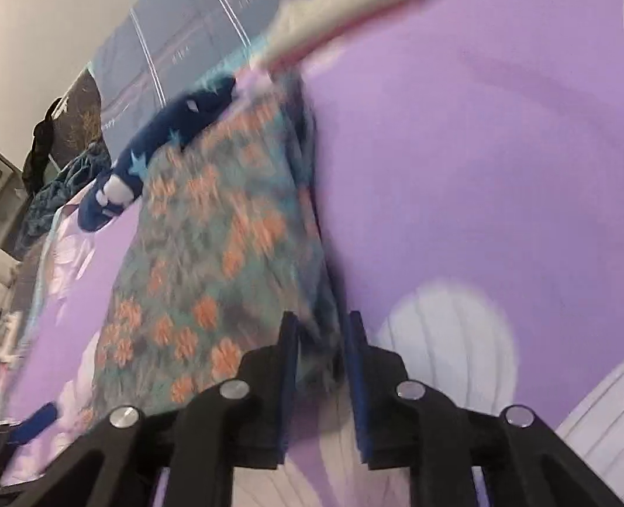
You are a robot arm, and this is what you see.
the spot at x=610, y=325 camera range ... 87 mm
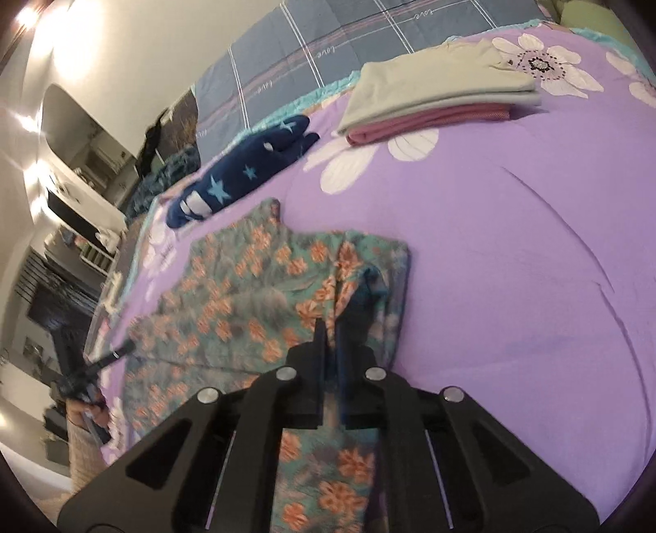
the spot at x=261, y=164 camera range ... 381 mm
